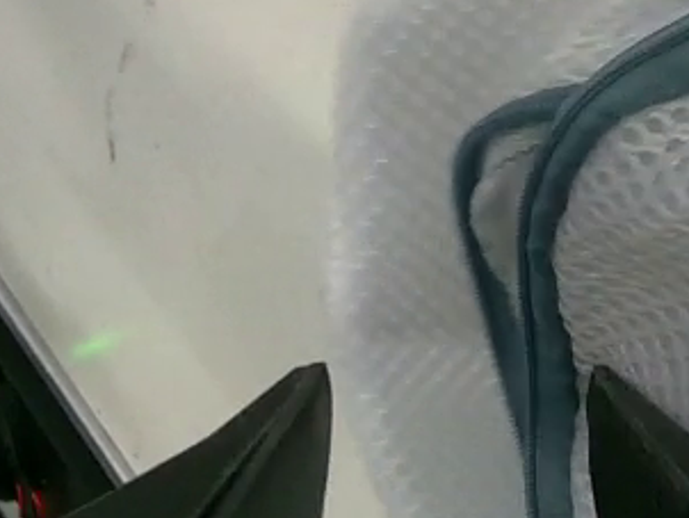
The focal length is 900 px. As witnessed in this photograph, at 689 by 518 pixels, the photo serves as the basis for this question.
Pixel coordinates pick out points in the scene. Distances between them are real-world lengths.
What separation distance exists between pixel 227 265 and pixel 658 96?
0.534 feet

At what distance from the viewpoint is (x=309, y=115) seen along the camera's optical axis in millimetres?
213

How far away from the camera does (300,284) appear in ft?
0.773

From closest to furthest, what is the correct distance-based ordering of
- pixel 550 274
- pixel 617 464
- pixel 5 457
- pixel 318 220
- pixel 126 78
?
pixel 617 464, pixel 550 274, pixel 318 220, pixel 126 78, pixel 5 457

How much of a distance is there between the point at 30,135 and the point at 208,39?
0.123 m

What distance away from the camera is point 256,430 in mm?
114

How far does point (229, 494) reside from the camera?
93 millimetres

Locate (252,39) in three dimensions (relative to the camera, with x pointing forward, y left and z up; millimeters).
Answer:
(221, 22, 53)

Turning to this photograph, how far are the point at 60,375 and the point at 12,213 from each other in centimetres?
6.6

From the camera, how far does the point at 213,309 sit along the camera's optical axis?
0.272 meters

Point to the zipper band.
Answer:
(537,304)

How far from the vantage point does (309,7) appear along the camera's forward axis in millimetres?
202

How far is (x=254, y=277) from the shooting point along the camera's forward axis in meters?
0.251

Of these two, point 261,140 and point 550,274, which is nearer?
point 550,274

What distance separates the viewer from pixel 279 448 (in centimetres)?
10.8

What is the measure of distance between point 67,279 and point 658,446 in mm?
280

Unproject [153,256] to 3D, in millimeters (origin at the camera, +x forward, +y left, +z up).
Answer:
(289, 58, 1)
